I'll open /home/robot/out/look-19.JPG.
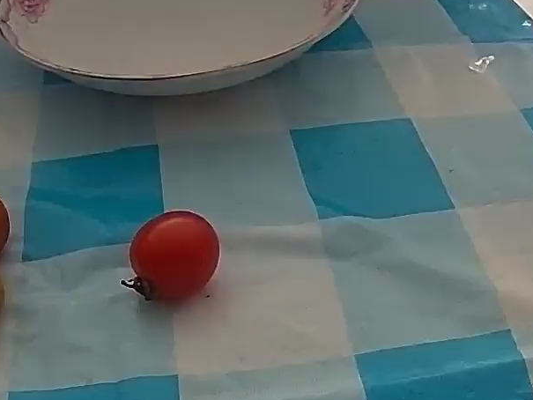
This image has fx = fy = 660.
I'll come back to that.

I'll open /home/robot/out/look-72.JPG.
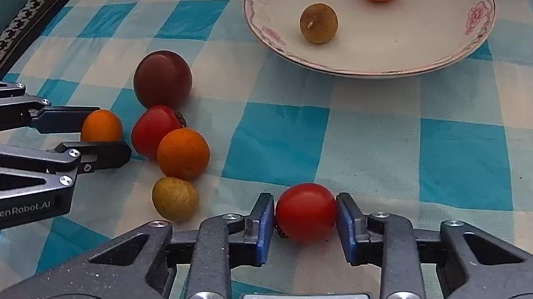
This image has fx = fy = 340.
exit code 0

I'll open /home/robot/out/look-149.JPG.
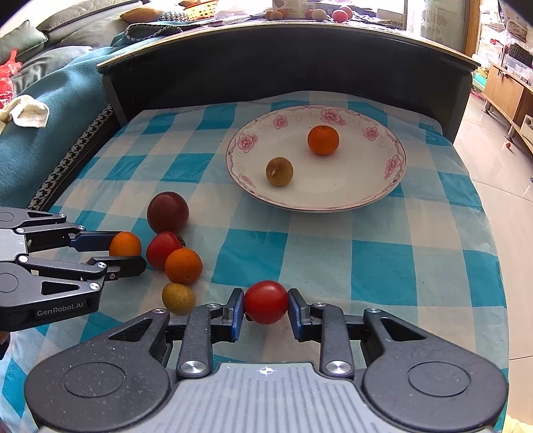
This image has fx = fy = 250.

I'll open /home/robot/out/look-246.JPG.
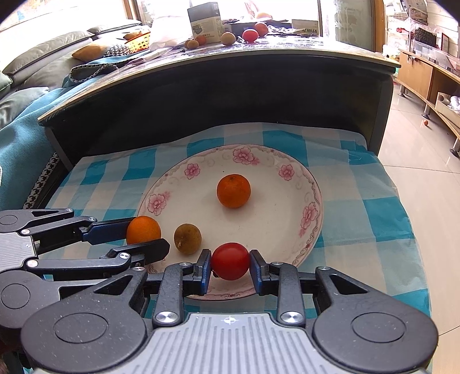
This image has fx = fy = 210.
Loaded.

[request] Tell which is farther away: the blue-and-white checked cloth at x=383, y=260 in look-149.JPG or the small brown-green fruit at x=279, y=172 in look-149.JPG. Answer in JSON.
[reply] {"answer": "small brown-green fruit"}
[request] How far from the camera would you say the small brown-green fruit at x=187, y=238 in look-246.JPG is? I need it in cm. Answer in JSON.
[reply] {"answer_cm": 19.2}
